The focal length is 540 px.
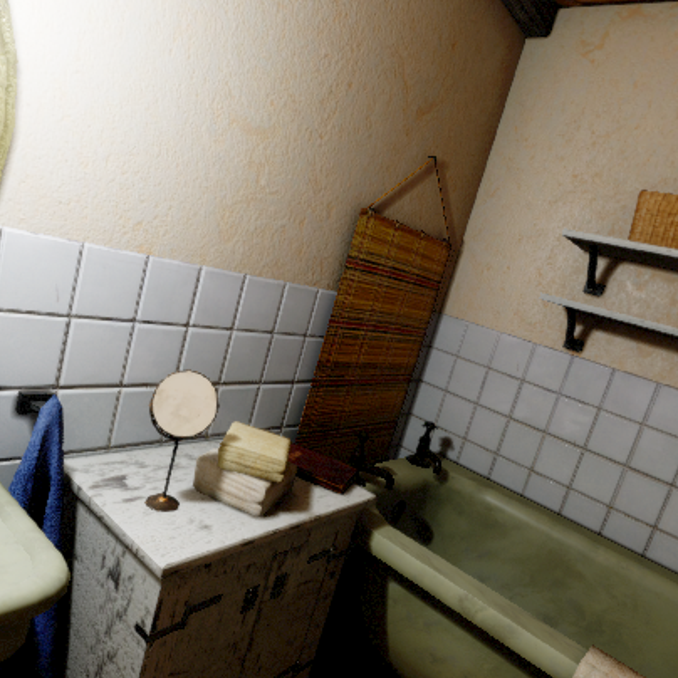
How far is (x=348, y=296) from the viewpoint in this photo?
2.08m

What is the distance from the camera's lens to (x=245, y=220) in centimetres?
164

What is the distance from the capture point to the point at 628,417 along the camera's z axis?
2.20 meters

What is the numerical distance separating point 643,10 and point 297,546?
250 centimetres

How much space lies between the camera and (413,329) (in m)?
2.54

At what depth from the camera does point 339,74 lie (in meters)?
1.75

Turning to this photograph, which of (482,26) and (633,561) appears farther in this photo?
(482,26)

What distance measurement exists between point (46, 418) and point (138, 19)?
3.05 ft

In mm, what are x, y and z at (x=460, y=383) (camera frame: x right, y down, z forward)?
(605, 224, 2664)

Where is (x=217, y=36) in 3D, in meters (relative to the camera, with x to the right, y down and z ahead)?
(-0.31, -0.77, 1.39)

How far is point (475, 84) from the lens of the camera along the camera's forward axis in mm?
2357

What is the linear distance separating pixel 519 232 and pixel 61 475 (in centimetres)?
212

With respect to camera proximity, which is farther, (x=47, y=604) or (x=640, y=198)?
(x=640, y=198)

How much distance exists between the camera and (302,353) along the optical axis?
203 cm

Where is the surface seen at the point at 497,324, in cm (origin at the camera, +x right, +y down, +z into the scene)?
(76, -7, 257)

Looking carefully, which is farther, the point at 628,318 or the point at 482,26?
the point at 482,26

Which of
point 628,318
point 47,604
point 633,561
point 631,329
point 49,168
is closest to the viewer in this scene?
point 47,604

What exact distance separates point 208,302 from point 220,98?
0.56m

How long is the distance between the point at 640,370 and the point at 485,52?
1.49 m

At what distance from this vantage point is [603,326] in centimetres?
228

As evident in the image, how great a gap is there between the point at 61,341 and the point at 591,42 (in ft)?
8.02

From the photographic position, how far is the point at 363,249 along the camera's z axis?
206cm

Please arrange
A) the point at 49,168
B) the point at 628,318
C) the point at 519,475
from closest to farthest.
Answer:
the point at 49,168
the point at 628,318
the point at 519,475
